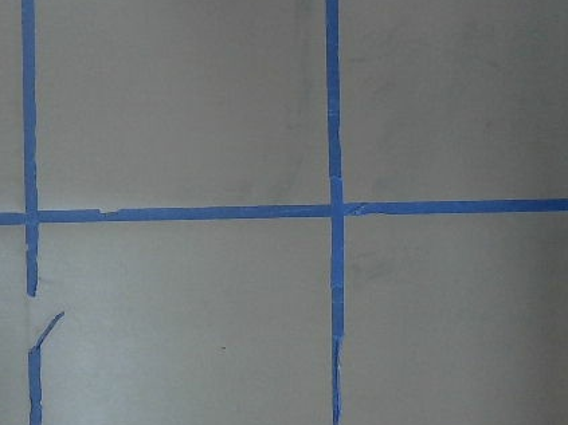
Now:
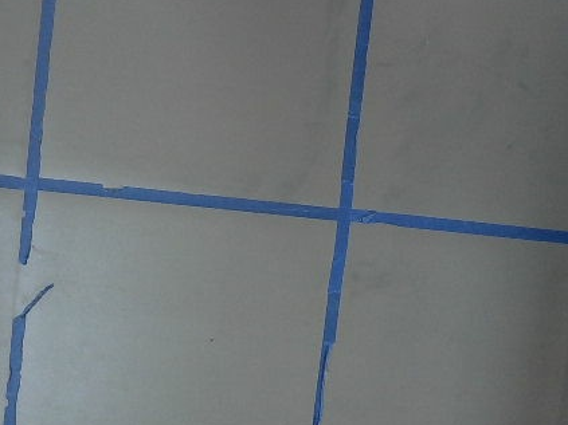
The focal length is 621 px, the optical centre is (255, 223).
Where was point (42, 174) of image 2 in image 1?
[40, 207]
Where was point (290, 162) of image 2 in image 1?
[278, 166]
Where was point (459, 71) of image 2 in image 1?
[430, 58]
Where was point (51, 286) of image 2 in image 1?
[62, 314]
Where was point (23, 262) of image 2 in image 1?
[32, 294]
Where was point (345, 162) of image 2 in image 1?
[331, 159]
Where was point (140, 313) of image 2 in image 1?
[150, 330]
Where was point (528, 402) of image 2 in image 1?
[542, 372]
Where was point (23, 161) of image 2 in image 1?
[21, 197]
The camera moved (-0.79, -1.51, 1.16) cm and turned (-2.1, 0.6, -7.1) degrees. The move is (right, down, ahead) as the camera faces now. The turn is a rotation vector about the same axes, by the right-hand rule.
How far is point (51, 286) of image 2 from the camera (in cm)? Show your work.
Match in image 1: (62, 314)
Lens distortion: small
With the camera's turn undone = (62, 314) rotated by (2.1, -0.6, 7.1) degrees = (47, 266)
Shift in y = 266 - 286 = -20 px
Pixels from centre = 266 - 223 = 43 px
Depth = (focal length · move down - pixels from centre · move ahead) / shift = (621 · (-1.51) - 43 · 1.16) / (-20) = (-937.71 - 49.88) / (-20) = -987.59 / (-20) = 49.4 cm
